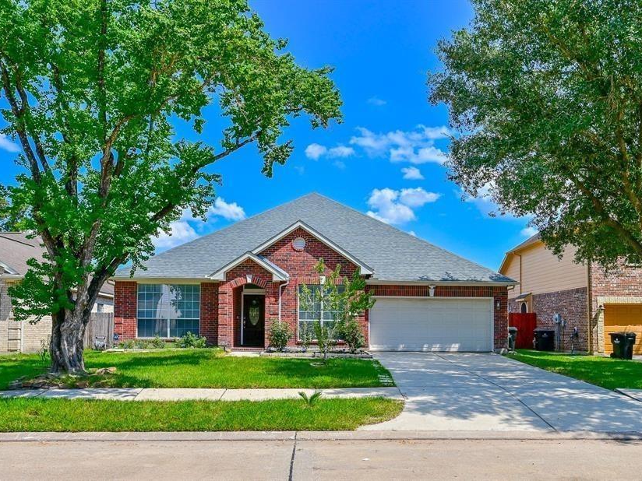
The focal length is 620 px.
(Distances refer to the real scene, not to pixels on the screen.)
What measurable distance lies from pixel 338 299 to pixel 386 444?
8.17 meters

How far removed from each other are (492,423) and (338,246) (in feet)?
40.5

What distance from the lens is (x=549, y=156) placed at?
13.9 metres

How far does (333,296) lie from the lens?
16.3 metres

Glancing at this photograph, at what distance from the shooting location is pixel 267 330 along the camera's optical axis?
2087 cm

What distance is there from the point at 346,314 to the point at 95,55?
347 inches

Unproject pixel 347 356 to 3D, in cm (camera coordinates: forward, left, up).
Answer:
(1911, -80, -358)

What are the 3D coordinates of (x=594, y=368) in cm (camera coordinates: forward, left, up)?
(1662, -725, -340)

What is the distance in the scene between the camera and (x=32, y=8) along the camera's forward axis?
11750 millimetres

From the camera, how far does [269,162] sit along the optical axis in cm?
1501

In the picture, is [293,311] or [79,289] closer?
[79,289]

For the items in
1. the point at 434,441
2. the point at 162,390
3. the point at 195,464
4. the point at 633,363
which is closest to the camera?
the point at 195,464

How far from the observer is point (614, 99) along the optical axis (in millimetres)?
12898

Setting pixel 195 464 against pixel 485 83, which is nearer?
pixel 195 464

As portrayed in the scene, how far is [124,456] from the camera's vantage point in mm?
7508

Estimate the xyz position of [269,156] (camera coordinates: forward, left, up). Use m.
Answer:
(14.92, 1.25, 2.01)

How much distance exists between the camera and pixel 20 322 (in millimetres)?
20737

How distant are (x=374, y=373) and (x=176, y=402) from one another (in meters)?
5.46

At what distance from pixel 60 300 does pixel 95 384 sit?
1860mm

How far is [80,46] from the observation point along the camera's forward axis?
12.0 meters

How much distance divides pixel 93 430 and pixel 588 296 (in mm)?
19935

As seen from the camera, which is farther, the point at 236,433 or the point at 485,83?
the point at 485,83

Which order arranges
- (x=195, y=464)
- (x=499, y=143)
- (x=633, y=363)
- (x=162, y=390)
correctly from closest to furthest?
1. (x=195, y=464)
2. (x=162, y=390)
3. (x=499, y=143)
4. (x=633, y=363)
